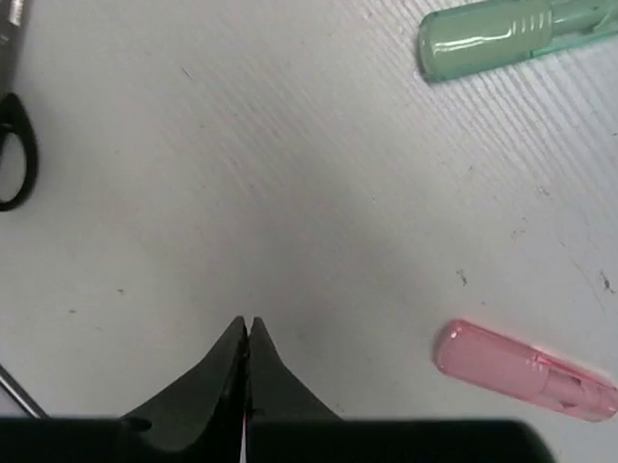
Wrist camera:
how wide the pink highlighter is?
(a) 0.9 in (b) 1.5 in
(a) 0.9 in
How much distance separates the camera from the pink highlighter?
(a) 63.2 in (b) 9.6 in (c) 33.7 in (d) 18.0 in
(b) 9.6 in
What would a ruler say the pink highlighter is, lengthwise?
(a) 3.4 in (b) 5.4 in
(a) 3.4 in
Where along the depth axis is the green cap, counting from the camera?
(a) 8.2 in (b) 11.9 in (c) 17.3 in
(a) 8.2 in
